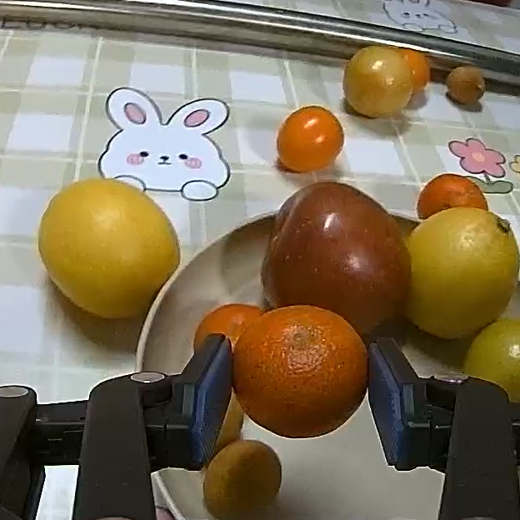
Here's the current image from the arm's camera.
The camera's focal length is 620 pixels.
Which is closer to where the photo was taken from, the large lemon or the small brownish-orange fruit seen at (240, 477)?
the small brownish-orange fruit
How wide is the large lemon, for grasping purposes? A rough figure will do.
6 centimetres
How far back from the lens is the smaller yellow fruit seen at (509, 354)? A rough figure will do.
23 centimetres
